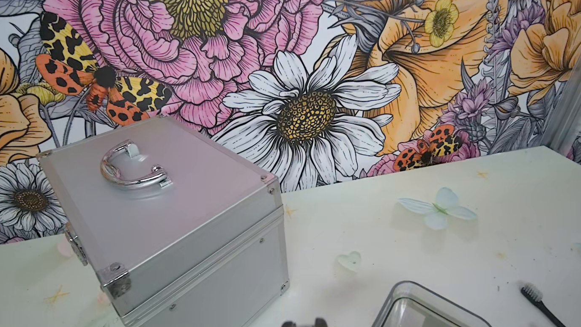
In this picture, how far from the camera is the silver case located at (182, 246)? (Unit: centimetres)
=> 22.1 centimetres
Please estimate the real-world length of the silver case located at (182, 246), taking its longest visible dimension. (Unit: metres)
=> 0.278 metres
